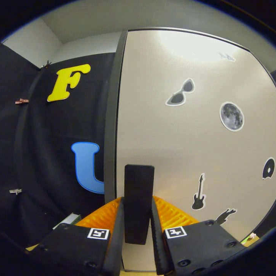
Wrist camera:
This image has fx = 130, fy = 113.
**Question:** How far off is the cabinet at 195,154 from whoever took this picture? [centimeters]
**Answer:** 14.4

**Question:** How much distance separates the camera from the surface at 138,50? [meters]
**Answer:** 0.175

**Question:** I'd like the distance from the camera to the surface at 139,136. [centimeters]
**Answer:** 15.4

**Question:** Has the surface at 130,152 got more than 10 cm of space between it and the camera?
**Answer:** yes

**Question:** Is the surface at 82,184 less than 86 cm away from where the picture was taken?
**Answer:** yes

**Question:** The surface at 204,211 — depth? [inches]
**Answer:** 5.2

